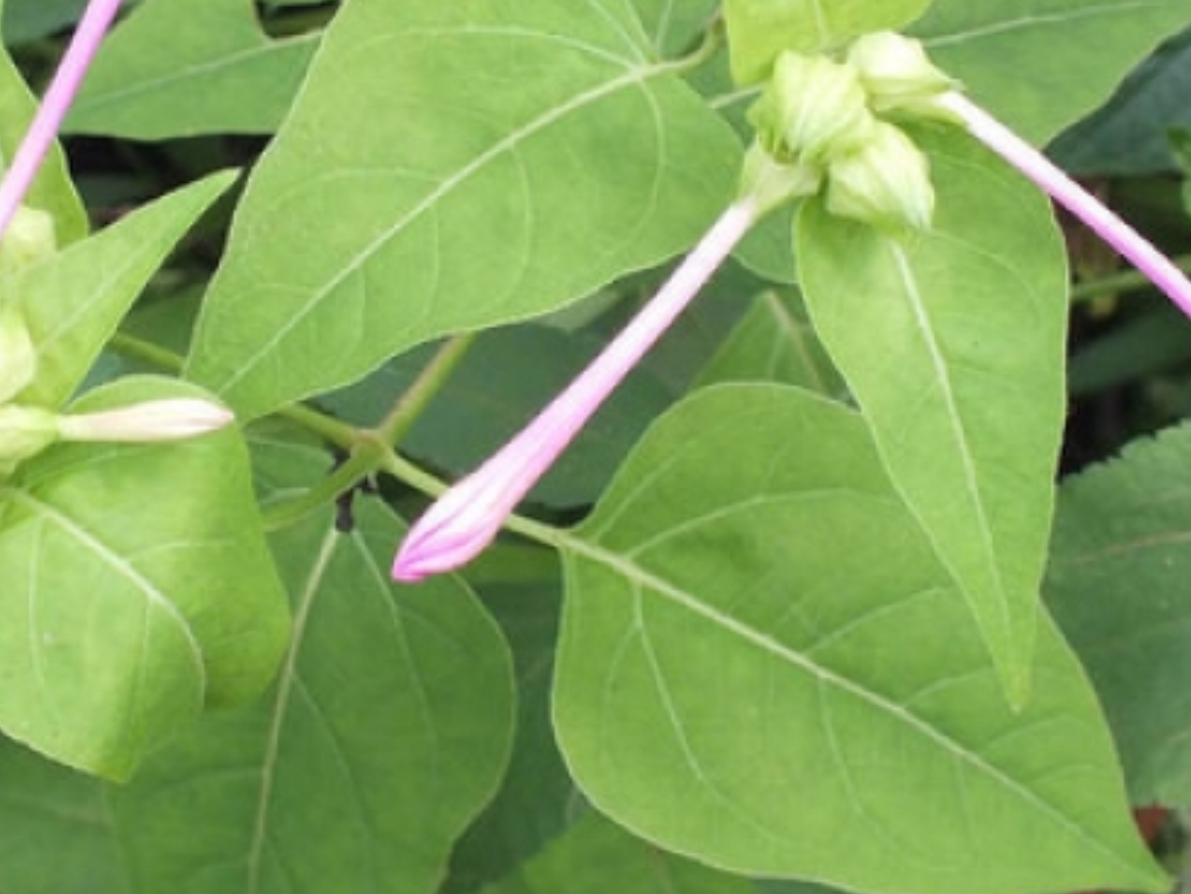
Operator: What's the camera's distance to the green leaf at 815,679 (cm)? Digits only.
Robot: 23.9
